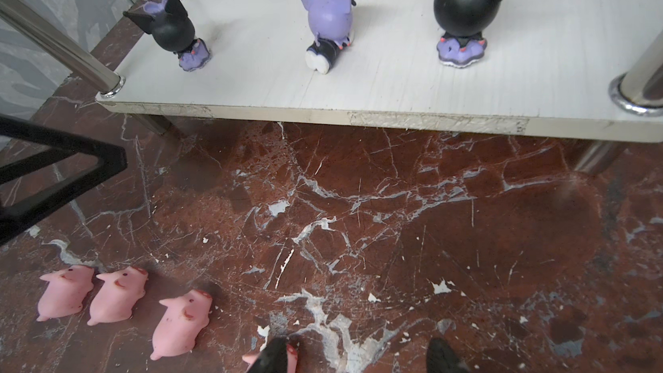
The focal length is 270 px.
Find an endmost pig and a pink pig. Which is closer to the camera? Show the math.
Endmost pig: pixel (71, 283), depth ≈ 25.3 cm
Pink pig: pixel (185, 318), depth ≈ 20.3 cm
Depths: 20.3 < 25.3
Answer: pink pig
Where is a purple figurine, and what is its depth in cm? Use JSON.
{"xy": [329, 9], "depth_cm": 19.9}
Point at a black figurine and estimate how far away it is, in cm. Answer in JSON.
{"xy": [167, 22], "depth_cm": 23.8}
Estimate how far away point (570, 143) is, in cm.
21.4
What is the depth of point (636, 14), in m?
0.17
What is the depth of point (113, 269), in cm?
27.6
